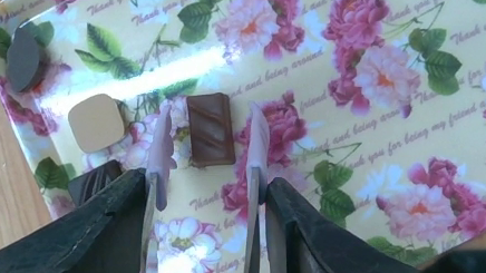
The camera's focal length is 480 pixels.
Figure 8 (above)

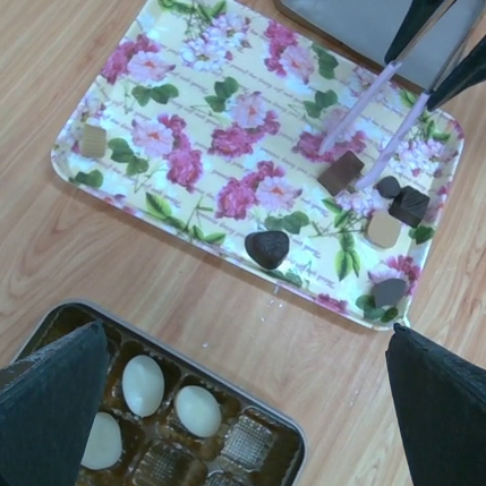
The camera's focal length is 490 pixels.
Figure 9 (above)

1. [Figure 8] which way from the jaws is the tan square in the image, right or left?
Left
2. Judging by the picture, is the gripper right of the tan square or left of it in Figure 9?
Left
